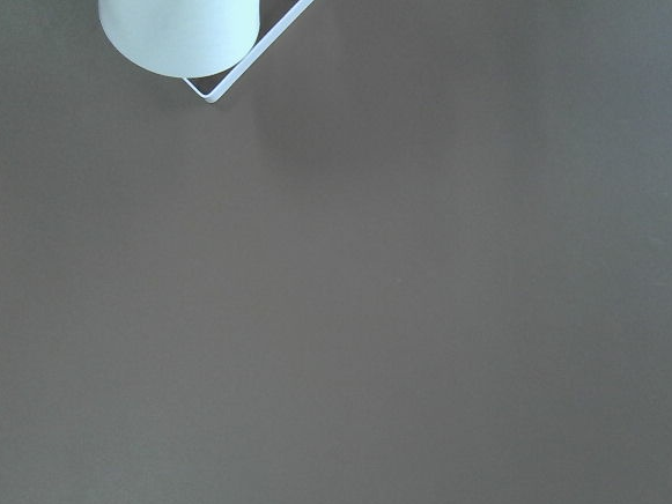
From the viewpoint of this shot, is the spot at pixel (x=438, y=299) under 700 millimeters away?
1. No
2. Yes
2
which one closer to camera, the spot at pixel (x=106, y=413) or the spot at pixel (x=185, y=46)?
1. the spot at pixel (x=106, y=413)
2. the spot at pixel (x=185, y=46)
2
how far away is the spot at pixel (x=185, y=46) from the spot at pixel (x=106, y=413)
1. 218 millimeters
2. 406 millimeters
1
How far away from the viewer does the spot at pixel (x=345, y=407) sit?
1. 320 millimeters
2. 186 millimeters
1
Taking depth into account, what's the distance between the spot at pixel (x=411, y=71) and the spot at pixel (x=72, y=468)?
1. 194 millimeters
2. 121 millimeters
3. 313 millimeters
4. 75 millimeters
3
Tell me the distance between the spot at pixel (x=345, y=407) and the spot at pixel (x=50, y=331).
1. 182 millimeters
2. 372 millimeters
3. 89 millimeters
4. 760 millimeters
1
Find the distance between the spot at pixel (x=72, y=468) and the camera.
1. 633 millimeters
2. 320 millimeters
2
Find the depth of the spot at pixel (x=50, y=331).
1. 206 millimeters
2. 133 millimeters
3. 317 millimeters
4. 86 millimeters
3
